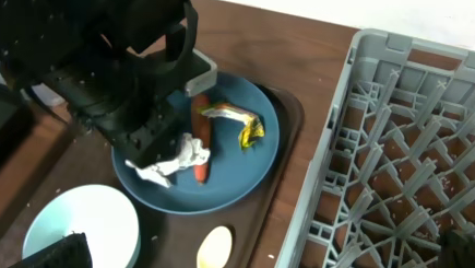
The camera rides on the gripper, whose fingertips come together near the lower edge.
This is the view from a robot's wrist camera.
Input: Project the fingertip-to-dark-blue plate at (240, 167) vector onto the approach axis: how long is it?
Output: roughly 320 mm
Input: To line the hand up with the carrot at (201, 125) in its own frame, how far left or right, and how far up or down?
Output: 75 mm to the left, 110 mm down
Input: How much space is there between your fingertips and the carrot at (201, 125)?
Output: roughly 373 mm
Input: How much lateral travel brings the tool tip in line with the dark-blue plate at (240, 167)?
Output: 23 mm to the left
